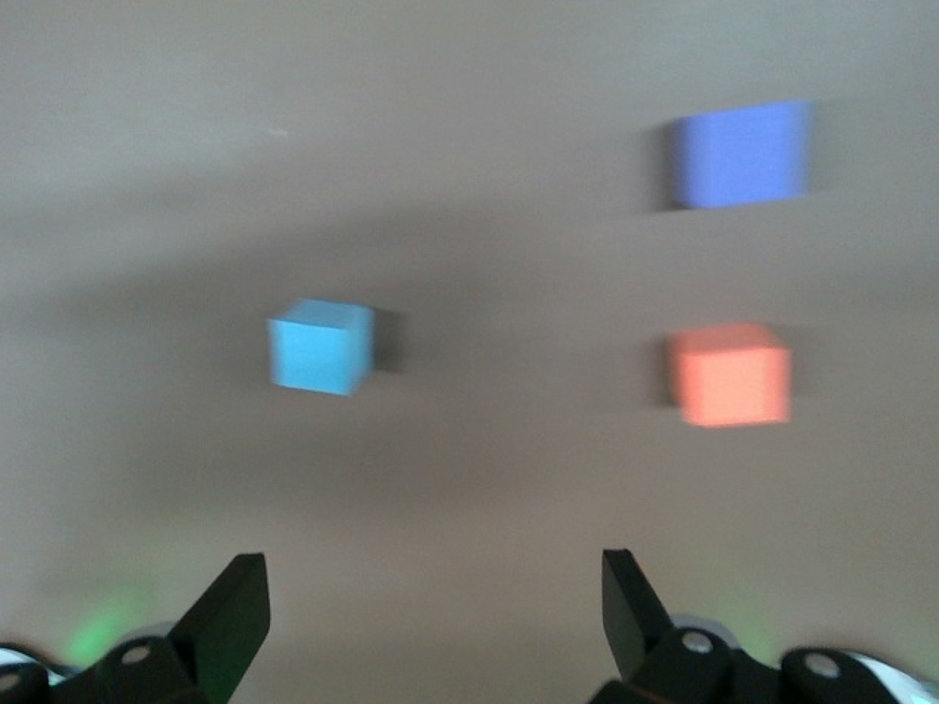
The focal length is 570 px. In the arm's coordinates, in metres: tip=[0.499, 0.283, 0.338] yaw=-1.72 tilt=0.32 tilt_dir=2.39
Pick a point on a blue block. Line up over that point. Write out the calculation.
Blue block: at (744, 154)
Where the gripper would land: (528, 278)
Gap right in the picture ≈ 0.142 m
Gap up in the picture ≈ 0.100 m
Picture right, in the arm's axes = (cos(yaw), sin(yaw)) = (cos(-1.72), sin(-1.72)) = (-0.149, -0.989)
Picture up, in the arm's axes = (-sin(yaw), cos(yaw)) = (0.989, -0.149)
Move = gap right * picture right + gap up * picture up = 0.142 * (-0.149, -0.989) + 0.100 * (0.989, -0.149) = (0.078, -0.155) m
Goal = tip + move = (0.499, 0.283) + (0.078, -0.155) = (0.577, 0.128) m
Length of the move = sqrt(0.078^2 + (-0.155)^2) = 0.174 m
Already lined up (within 0.02 m)? 0.174 >= 0.02, so no
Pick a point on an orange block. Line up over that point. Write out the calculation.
Orange block: at (728, 367)
Where the gripper would land: (528, 278)
Gap right in the picture ≈ 0.154 m
Gap up in the picture ≈ -0.050 m
Picture right, in the arm's axes = (cos(yaw), sin(yaw)) = (cos(-1.72), sin(-1.72)) = (-0.149, -0.989)
Picture up, in the arm's axes = (-sin(yaw), cos(yaw)) = (0.989, -0.149)
Move = gap right * picture right + gap up * picture up = 0.154 * (-0.149, -0.989) + (-0.050) * (0.989, -0.149) = (-0.072, -0.145) m
Goal = tip + move = (0.499, 0.283) + (-0.072, -0.145) = (0.427, 0.138) m
Length of the move = sqrt((-0.072)^2 + (-0.145)^2) = 0.162 m
Already lined up (within 0.02 m)? 0.162 >= 0.02, so no
